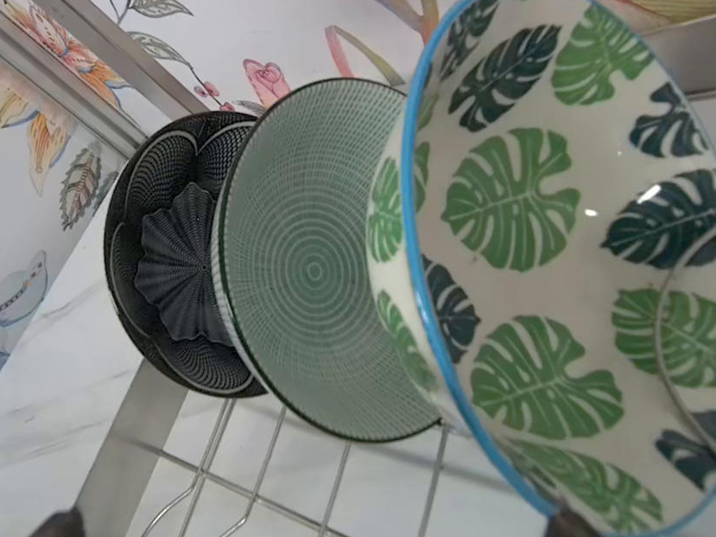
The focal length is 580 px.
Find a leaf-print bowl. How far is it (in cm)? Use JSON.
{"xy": [548, 174], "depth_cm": 18.7}
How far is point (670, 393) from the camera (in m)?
0.150
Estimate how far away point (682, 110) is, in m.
0.168
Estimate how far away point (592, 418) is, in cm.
15.6
